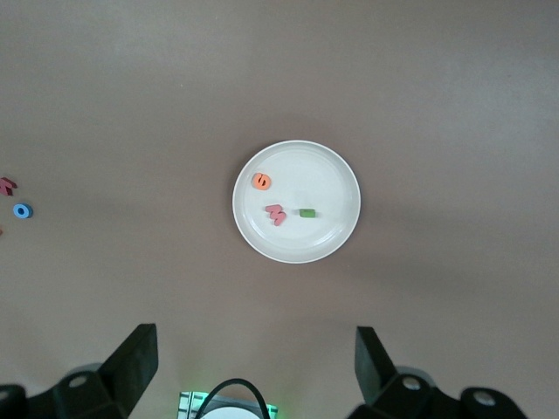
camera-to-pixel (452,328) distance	61.1 centimeters
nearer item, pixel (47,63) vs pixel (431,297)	pixel (47,63)
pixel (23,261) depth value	58.5 centimeters
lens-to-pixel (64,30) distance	47.8 centimeters
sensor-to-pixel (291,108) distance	50.6 centimeters
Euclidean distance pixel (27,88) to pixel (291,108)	39.6 centimeters
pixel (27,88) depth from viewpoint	50.1 centimeters
